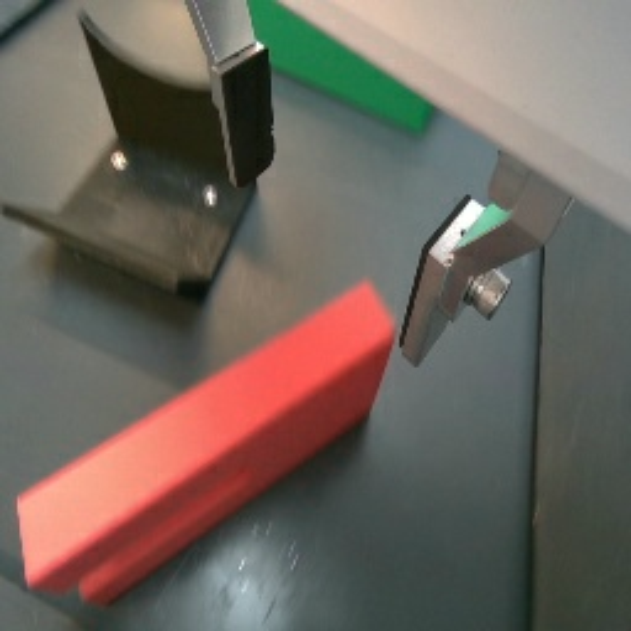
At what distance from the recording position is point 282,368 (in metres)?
0.159

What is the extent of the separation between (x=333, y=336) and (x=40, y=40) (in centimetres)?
39.3

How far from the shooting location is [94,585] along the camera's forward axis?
0.517 ft

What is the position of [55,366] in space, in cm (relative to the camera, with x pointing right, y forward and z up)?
(-14.9, 22.5, -2.2)

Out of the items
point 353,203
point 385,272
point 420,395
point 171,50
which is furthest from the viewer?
point 171,50

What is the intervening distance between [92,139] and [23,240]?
0.086 meters

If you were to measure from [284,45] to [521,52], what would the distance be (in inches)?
12.75

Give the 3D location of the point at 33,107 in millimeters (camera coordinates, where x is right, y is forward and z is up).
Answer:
(-235, 325, 133)

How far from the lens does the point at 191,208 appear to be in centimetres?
27.2

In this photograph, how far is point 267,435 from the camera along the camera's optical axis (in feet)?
0.515

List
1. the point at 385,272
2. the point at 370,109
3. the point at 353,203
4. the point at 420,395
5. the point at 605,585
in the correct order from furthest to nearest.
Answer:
the point at 370,109, the point at 353,203, the point at 385,272, the point at 420,395, the point at 605,585

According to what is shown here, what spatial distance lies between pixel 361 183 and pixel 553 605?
0.228 m

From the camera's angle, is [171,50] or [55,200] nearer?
[55,200]

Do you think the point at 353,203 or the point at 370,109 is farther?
the point at 370,109

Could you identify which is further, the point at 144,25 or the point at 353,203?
the point at 144,25

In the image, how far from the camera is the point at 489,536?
194 millimetres

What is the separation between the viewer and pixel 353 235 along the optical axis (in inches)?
10.90

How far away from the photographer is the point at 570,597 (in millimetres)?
166

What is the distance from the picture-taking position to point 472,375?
0.232m

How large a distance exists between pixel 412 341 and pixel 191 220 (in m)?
0.188

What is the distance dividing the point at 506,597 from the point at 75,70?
0.444 metres

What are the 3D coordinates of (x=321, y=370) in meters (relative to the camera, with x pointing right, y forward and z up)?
(0.005, 0.159, -0.017)

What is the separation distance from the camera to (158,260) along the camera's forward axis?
25.1 cm
